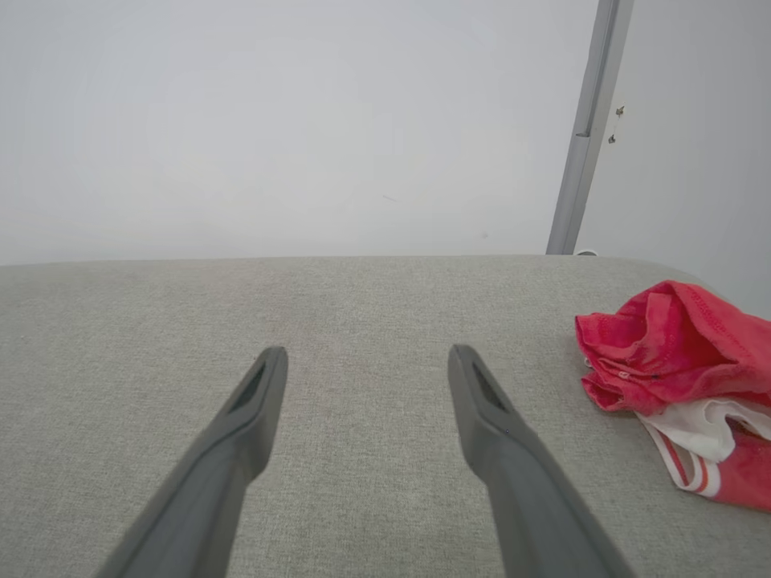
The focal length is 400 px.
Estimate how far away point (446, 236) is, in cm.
64.1
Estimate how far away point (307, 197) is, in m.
0.623
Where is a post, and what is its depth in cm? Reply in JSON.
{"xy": [588, 128], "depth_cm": 54.4}
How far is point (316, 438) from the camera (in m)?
0.249
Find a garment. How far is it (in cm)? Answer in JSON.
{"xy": [727, 384], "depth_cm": 19.0}
